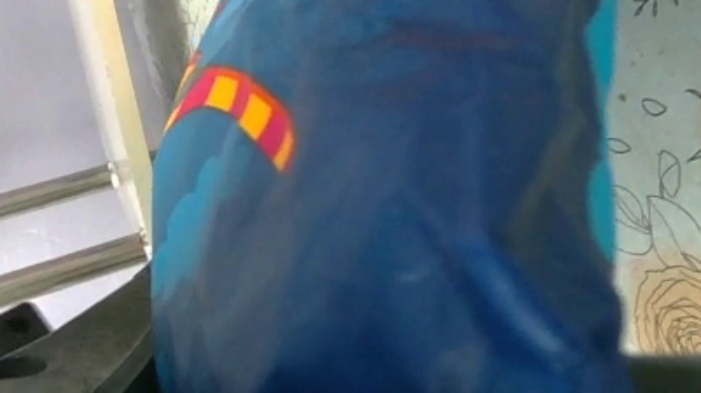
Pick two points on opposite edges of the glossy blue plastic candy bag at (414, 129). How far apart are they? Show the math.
Physical size ≈ 4.6 cm
Endpoints: (165, 138), (600, 123)
Size in pixels = √((600 - 165)² + (138 - 123)²) = 435 px
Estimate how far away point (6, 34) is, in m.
0.794
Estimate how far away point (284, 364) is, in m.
0.061
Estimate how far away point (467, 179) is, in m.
0.063
